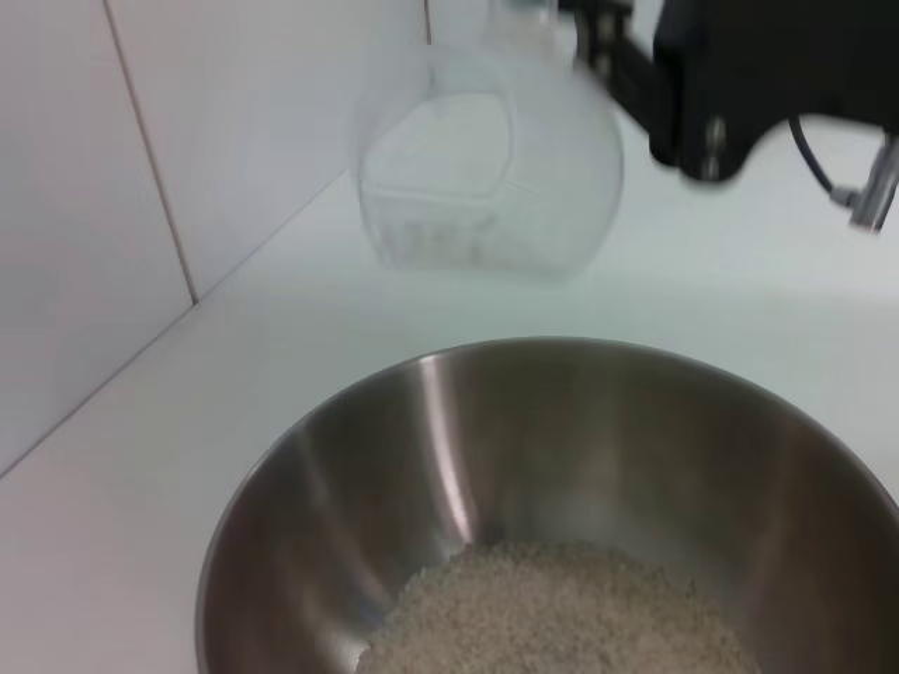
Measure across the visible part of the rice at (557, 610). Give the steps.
Actual span ≈ 12.7 cm
Edges: (394, 610), (718, 610)
Span in pixels = 718 - 394 = 324 px
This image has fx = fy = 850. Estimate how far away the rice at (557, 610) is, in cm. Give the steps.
Distance = focal length · actual span / span in pixels = 850 · 12.7 / 324 = 33.3 cm
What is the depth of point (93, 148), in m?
0.466
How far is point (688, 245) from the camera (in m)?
0.574
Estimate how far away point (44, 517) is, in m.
0.424
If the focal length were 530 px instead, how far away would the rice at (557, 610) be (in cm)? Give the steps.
Distance = focal length · actual span / span in pixels = 530 · 12.7 / 324 = 20.8 cm
